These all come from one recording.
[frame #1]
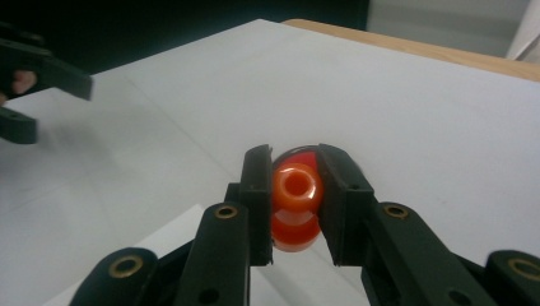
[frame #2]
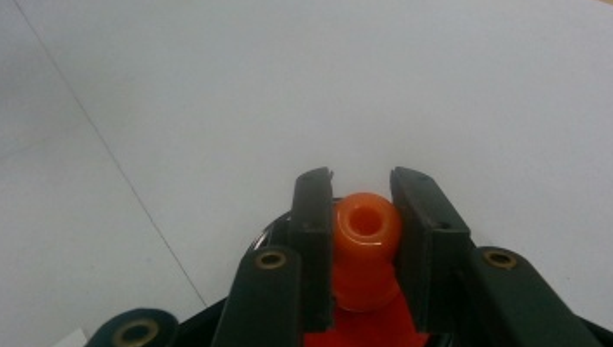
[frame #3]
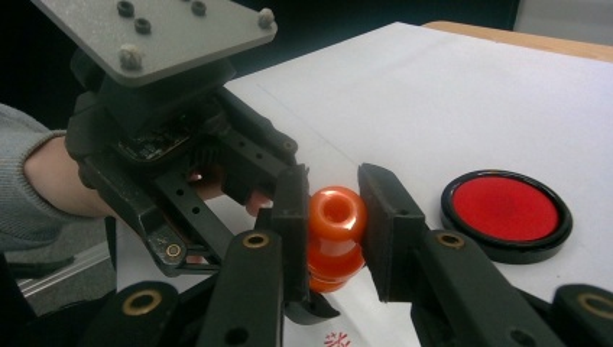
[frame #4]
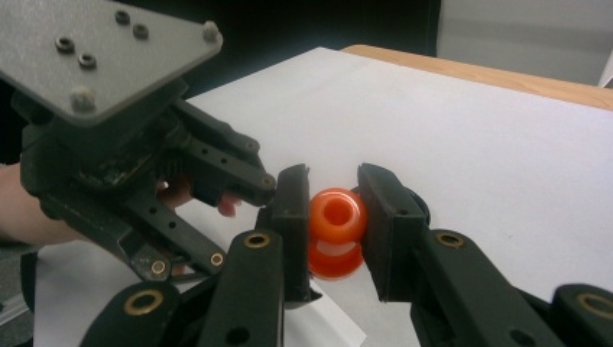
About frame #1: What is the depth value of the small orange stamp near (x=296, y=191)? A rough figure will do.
Around 91 mm
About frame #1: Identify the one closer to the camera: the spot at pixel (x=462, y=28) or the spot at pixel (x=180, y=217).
The spot at pixel (x=180, y=217)
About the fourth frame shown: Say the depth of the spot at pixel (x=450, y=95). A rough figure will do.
Around 382 mm
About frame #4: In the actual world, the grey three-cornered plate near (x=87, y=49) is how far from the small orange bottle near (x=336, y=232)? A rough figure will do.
Around 91 mm
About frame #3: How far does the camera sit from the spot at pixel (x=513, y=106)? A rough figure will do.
Around 296 mm
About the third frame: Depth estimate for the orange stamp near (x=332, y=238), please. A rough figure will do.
Around 90 mm
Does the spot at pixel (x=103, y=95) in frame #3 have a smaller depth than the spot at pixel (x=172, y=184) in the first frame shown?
Yes
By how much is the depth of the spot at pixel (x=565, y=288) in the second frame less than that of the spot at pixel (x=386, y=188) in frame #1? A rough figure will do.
78 mm
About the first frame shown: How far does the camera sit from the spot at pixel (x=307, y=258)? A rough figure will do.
Around 163 mm
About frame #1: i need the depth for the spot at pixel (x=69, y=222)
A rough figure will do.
Around 205 mm
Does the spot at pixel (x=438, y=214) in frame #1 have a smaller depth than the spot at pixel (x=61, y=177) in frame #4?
No
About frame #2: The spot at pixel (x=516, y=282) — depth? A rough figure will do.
Around 62 mm
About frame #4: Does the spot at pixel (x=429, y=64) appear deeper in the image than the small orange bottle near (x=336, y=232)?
Yes
